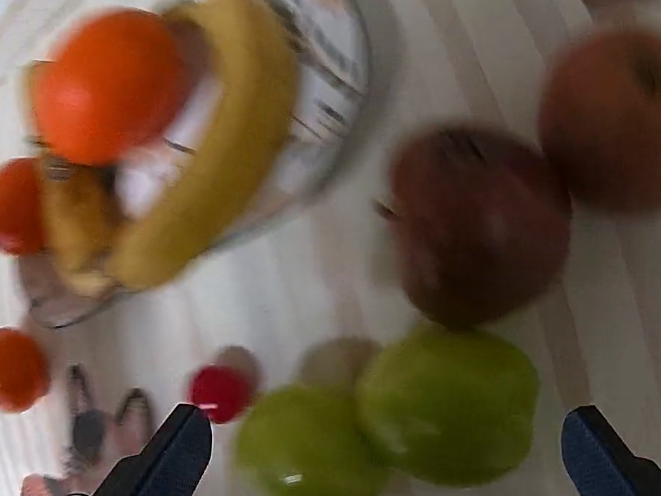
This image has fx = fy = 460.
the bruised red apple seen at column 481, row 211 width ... 2.3 inches
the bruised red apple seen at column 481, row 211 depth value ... 5.2 inches
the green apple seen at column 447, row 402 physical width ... 2.5 inches
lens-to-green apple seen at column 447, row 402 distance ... 5.8 inches
